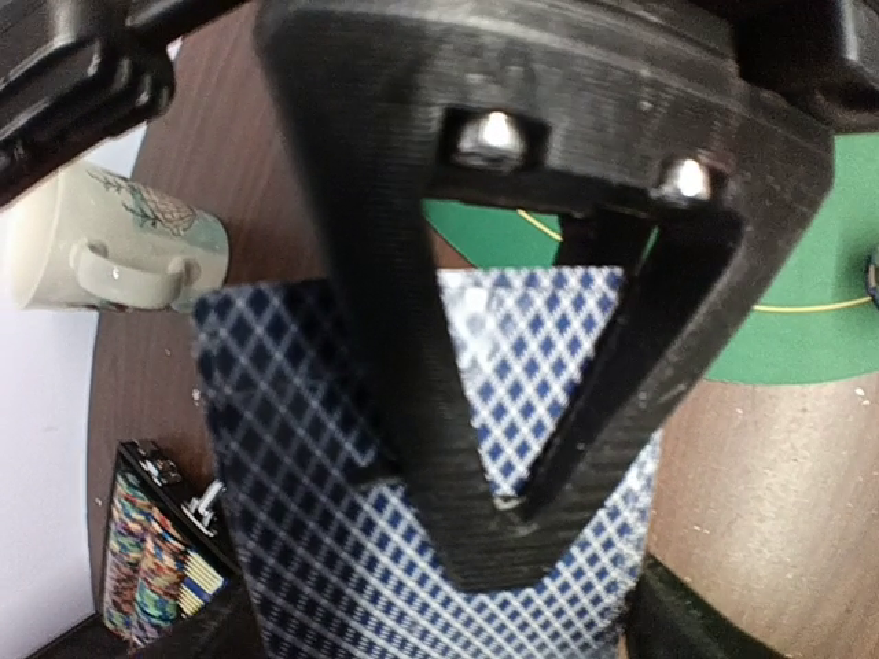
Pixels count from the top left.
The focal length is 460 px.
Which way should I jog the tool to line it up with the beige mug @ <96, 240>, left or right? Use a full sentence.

Relative to the gripper, the beige mug @ <96, 240> is on the left.

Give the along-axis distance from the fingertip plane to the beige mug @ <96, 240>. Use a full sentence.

The forward offset of the beige mug @ <96, 240> from the gripper's fingertips along the tool axis is 4.9 inches.

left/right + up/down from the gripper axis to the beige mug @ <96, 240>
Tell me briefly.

The gripper should go 7.3 inches left and 2.2 inches up.

